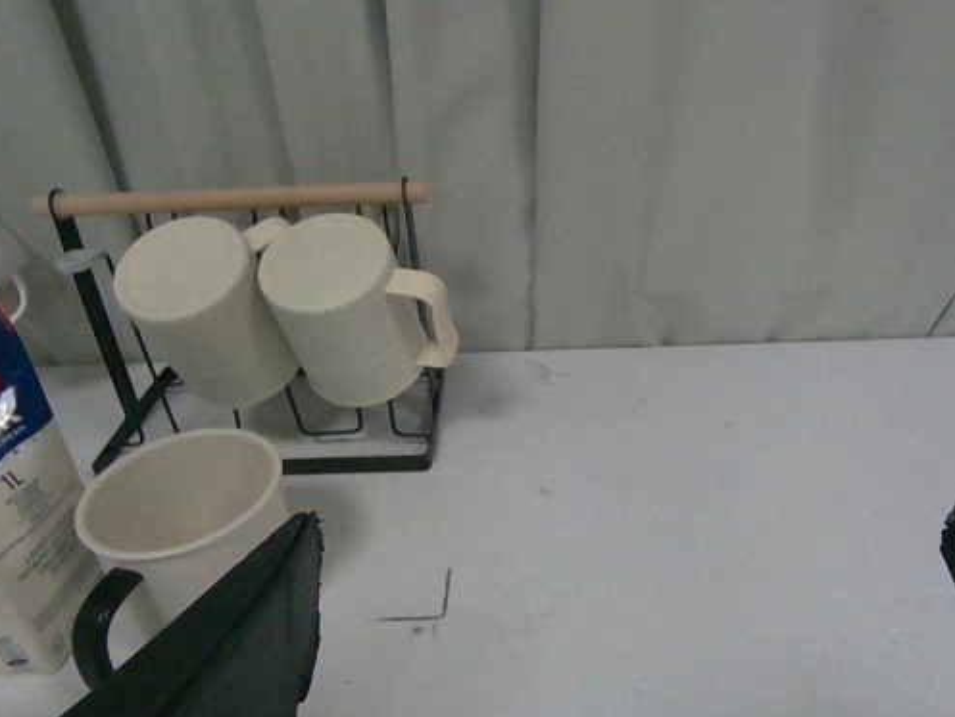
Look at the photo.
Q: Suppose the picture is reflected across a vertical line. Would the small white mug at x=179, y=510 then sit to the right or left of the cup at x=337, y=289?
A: right
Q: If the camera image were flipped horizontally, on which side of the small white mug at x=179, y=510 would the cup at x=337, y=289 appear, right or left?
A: left
